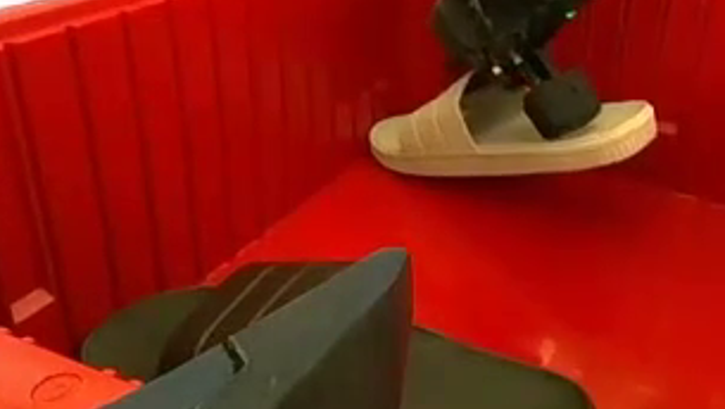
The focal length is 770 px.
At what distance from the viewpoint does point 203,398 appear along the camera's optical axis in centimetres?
6.9

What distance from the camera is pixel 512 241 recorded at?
1.844ft

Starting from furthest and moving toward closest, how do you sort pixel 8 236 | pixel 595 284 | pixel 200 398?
pixel 595 284 > pixel 8 236 > pixel 200 398

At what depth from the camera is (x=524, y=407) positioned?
0.38 meters

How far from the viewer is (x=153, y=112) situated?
0.44 metres

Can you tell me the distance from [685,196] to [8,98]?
1.617 feet

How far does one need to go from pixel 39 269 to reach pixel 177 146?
0.10 metres

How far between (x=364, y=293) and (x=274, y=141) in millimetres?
463

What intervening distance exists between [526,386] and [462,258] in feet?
0.55

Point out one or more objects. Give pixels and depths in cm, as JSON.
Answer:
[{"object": "beige slide", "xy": [509, 136], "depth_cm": 57.6}]

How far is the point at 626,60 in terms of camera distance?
1.973 ft

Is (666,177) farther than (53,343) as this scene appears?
Yes

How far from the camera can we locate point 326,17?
56.6 centimetres

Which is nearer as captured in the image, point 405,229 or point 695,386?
point 695,386

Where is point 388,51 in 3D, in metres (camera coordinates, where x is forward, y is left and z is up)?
(0.661, -0.024, 0.131)

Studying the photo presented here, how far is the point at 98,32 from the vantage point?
0.39 metres

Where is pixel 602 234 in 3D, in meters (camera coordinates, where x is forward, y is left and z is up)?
(0.567, -0.183, -0.024)

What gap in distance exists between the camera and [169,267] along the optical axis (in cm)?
48.5
